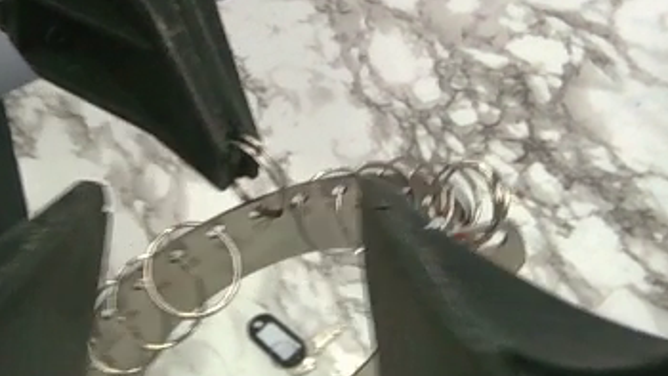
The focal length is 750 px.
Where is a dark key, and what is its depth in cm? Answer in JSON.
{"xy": [275, 338], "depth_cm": 50.3}
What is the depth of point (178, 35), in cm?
17.6
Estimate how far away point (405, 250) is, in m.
0.104
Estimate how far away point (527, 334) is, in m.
0.072
